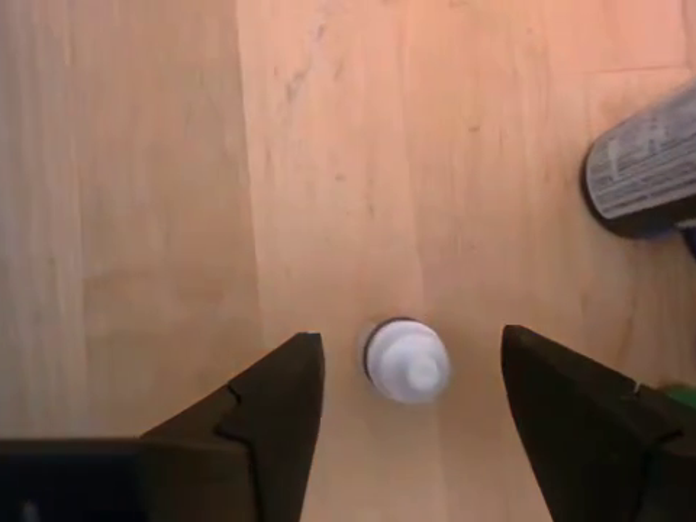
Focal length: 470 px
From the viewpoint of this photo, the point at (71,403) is 5.3 in away.
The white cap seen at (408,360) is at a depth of 3.9 in.
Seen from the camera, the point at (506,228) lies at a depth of 5.6 in.
